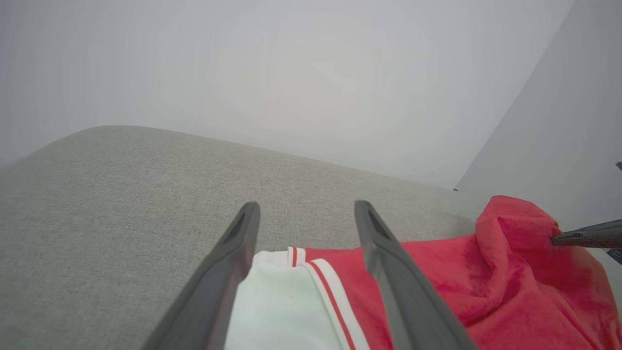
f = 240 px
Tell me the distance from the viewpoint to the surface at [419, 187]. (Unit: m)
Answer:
The depth is 0.39 m.
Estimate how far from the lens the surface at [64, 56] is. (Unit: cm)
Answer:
52 cm or so.
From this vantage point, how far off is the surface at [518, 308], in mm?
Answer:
Depth: 199 mm.
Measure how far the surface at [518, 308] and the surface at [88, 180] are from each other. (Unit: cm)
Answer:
Best guess: 46 cm.
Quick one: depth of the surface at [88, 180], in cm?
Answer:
Roughly 26 cm from the viewpoint.
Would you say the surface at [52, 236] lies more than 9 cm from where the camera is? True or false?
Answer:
true
